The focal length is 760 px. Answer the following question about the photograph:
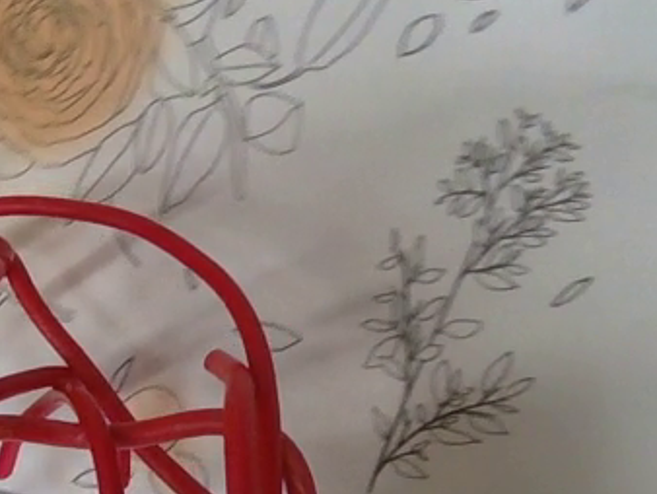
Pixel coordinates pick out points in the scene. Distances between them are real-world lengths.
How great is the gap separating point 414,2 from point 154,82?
0.133ft

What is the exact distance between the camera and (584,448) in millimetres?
102

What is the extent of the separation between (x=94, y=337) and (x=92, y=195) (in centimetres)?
2.3

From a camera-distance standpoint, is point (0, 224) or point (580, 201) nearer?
point (580, 201)

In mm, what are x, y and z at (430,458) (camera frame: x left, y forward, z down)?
(-14, 106, 30)

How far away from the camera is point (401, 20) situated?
0.109 m

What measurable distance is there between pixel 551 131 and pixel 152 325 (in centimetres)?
6.4

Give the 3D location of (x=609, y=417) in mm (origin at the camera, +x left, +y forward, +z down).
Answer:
(-37, 101, 22)

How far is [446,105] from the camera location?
107mm

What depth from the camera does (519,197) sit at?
10.4 cm

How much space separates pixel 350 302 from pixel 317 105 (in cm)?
2.9

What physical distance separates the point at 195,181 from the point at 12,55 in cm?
3.9

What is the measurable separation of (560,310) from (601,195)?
0.016m

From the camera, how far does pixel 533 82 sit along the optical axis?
10.4 centimetres

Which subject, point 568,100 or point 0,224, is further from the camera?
point 0,224

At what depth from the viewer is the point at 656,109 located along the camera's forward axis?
101 millimetres

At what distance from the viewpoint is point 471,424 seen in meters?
0.105

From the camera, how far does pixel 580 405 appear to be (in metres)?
0.102

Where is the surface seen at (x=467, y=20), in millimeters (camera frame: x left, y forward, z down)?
(-18, 107, -30)

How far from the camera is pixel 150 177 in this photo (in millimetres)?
117
